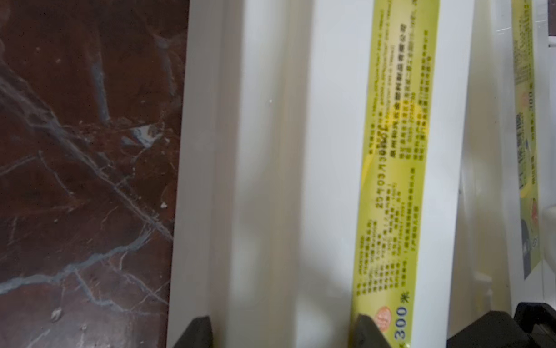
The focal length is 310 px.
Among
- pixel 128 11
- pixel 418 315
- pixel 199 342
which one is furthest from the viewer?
pixel 128 11

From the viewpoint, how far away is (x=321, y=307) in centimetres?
9.0

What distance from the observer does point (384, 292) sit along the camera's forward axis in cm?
9.9

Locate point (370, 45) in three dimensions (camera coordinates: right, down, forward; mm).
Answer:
(27, -35, 86)

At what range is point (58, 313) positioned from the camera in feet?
0.433

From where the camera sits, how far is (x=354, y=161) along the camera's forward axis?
8.9cm

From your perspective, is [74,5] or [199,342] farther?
[74,5]

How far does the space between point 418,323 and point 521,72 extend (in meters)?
0.148

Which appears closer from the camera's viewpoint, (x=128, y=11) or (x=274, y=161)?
(x=274, y=161)

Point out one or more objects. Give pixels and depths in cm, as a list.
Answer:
- yellow-green label [394, 153]: 9.6 cm

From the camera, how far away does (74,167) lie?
13.0 centimetres

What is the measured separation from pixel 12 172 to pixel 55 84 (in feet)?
0.117

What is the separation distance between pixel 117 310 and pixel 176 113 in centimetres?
9.0

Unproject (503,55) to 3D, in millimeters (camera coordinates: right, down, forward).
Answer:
(115, -57, 153)

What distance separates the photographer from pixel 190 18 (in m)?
0.146

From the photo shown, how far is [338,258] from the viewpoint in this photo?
91mm

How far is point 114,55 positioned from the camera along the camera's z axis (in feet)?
0.439

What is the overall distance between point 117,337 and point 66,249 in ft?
0.151
